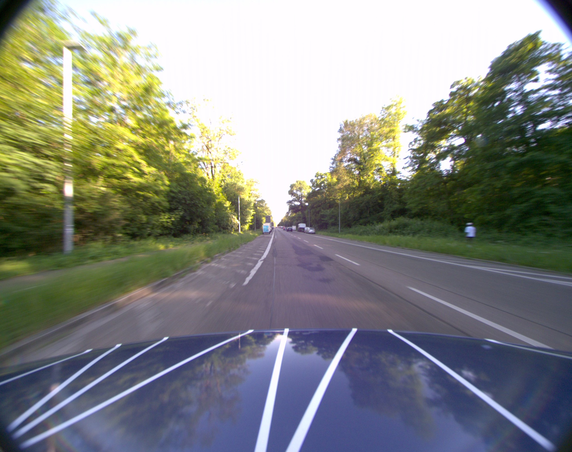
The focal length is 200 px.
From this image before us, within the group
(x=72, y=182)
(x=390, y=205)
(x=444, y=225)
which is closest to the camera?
(x=72, y=182)

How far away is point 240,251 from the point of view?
14.8m

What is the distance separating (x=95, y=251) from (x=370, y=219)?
3867 cm

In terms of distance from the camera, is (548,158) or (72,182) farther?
(548,158)

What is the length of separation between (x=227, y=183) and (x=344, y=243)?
43.8 m

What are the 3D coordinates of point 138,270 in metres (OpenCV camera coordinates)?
(-4.00, 1.12, 5.39)

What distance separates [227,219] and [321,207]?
36444 mm

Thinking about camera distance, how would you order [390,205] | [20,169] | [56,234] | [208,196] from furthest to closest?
[390,205] → [208,196] → [56,234] → [20,169]

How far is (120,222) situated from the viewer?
11.4 m

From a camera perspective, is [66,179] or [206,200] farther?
[206,200]

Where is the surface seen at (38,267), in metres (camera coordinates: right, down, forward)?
(-8.73, 1.39, 7.06)

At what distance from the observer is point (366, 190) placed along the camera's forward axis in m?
40.1

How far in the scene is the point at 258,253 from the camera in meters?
13.1

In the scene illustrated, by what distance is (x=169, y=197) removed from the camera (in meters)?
15.5

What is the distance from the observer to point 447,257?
33.7 feet

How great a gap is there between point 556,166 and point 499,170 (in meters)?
2.92

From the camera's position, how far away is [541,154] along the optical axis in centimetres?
1284

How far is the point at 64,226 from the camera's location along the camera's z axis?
7751 millimetres

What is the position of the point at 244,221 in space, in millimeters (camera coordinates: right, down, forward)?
(-11472, -1833, 54523)

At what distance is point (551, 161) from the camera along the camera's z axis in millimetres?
11880

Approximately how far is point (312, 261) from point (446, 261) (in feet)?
20.0

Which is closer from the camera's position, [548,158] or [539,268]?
[539,268]

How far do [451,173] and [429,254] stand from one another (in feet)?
61.4
